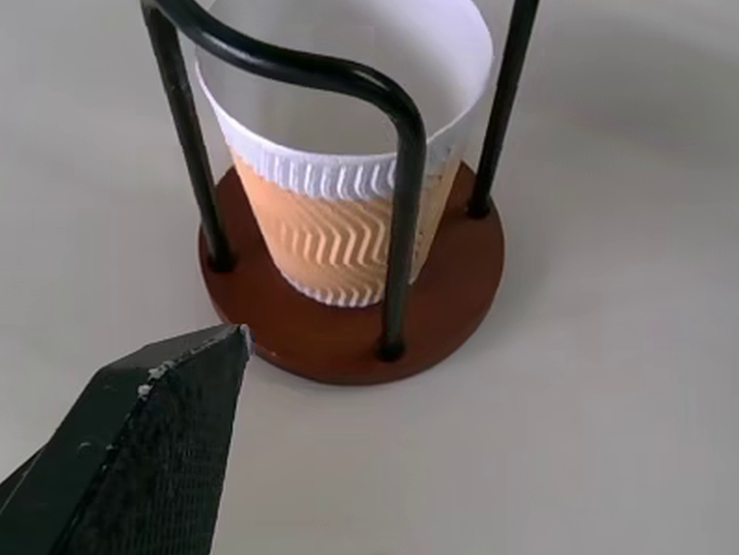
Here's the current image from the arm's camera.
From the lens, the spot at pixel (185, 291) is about 24.8 centimeters away.
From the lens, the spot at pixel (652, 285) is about 25.2 centimeters away.
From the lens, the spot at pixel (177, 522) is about 7.7 centimeters away.
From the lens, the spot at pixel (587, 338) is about 24.2 centimeters away.
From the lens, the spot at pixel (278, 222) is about 19.9 centimeters away.
